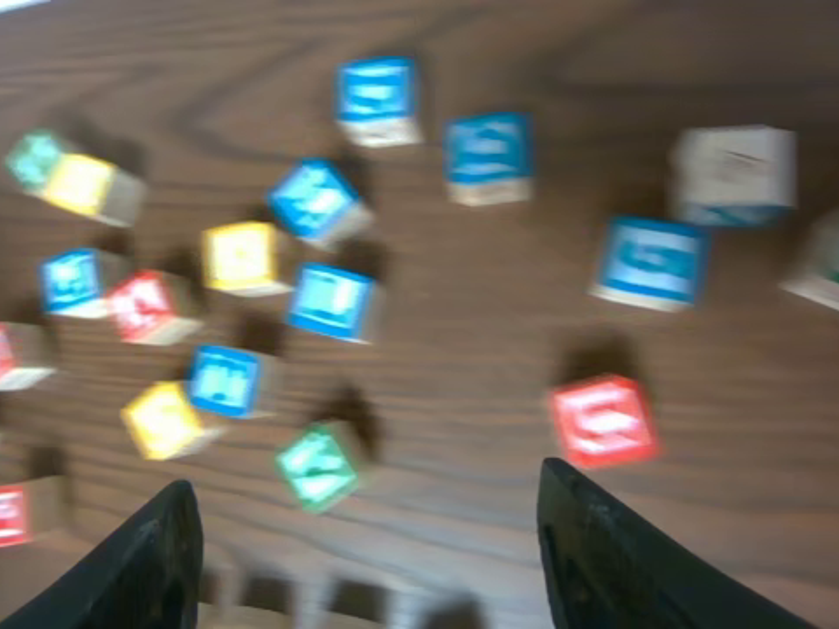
Operator: Does a tool sliding straight from the yellow block at pixel (81, 180) to the blue block at pixel (332, 299) move toward the image's right edge?
Robot: Yes.
Operator: A lid slides in horizontally and hides the yellow block at pixel (81, 180) only after hiding the green-edged block at pixel (320, 465). From which side of the image does it enter: right or left?
Robot: Right.
Operator: If this image loads line by line from the bottom up, which of the blue block at pixel (332, 299) or the green-edged block at pixel (320, 465) appears on screen first?
Robot: The green-edged block.
